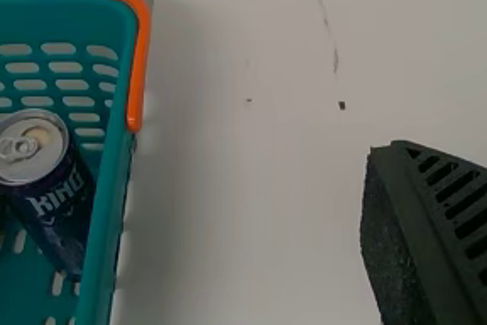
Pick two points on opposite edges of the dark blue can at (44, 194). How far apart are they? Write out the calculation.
True span ≈ 5.2 cm
Edge pixels: (18, 215), (84, 163)
Span in pixels = √((84 - 18)² + (215 - 163)²) = 84 px
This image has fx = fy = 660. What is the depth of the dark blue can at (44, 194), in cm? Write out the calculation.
Distance = focal length · true span / span in pixels = 660 · 5.2 / 84 = 40.9 cm
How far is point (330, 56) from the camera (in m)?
0.432
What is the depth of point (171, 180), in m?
0.392
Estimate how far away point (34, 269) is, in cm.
52.2
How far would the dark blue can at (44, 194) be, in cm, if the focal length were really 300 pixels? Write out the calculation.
Distance = focal length · true span / span in pixels = 300 · 5.2 / 84 = 18.6 cm
